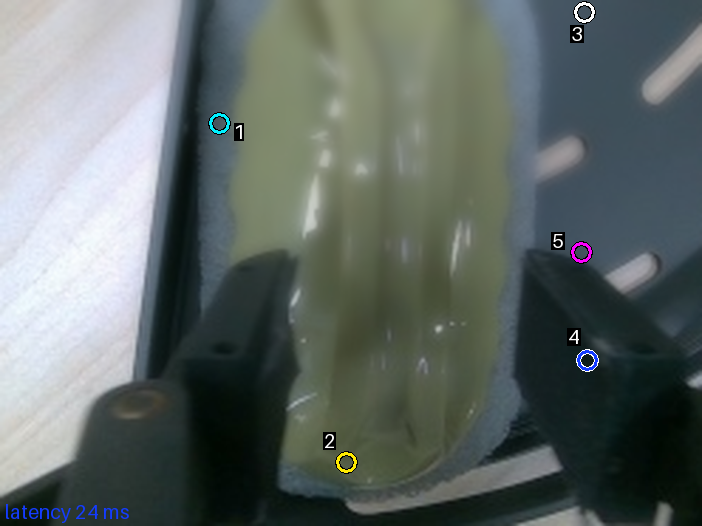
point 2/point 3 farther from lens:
point 3
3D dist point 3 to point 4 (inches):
4.9
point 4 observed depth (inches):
3.0
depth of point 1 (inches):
4.7
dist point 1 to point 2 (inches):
2.7
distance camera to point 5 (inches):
6.9
